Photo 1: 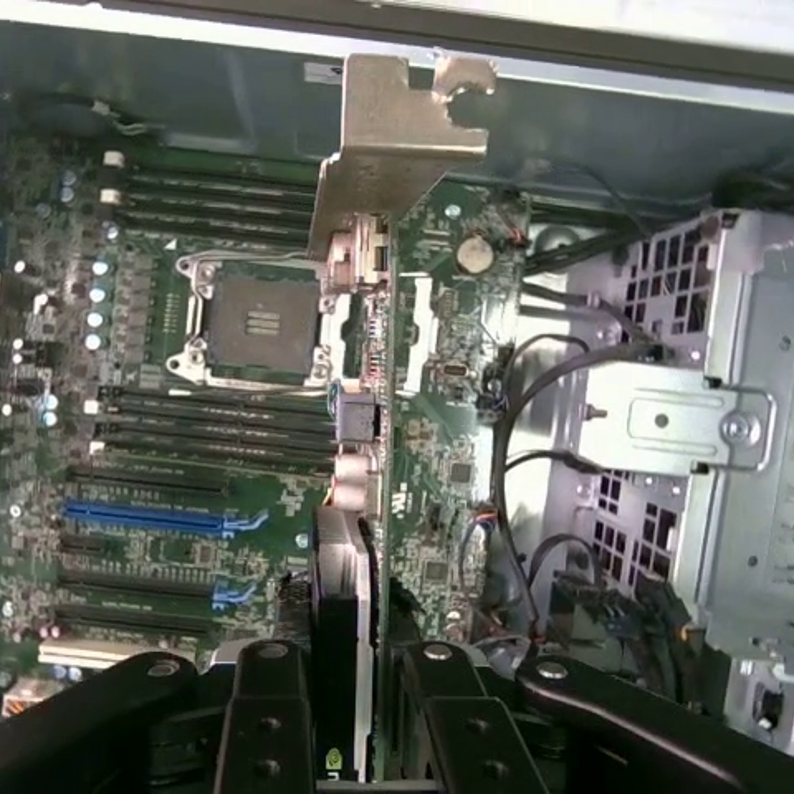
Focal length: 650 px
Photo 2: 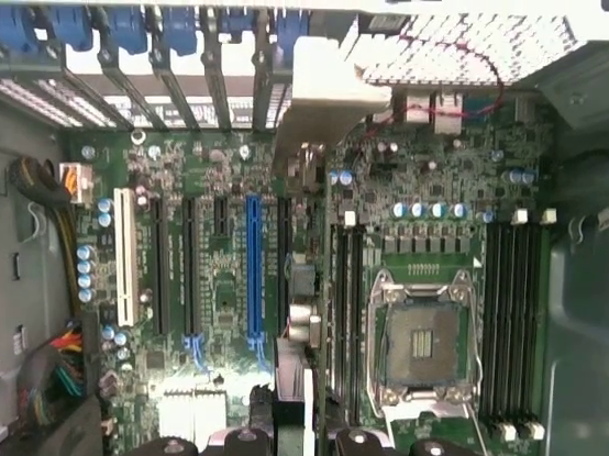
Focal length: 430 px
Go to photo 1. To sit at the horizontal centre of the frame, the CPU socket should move right.
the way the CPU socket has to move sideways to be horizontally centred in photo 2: left.
